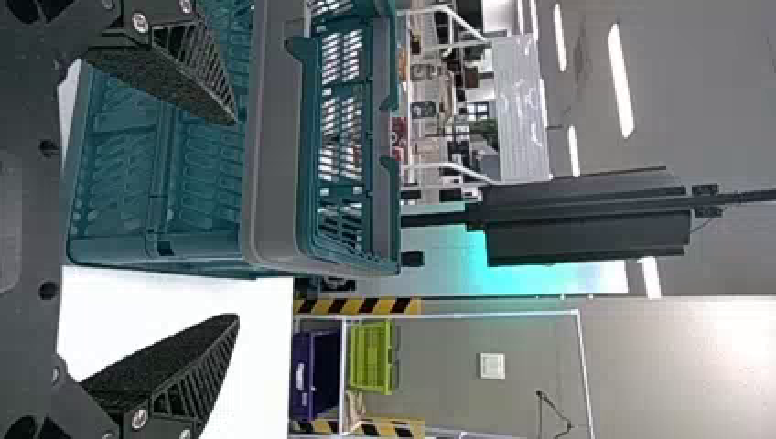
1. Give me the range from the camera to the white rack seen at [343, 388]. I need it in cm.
184
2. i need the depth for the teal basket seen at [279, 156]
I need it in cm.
31
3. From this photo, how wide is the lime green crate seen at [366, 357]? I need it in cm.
23
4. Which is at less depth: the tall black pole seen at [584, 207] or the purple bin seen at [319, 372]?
tall black pole
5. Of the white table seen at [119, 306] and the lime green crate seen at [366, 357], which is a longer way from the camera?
lime green crate
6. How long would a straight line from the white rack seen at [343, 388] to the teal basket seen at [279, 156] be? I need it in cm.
176
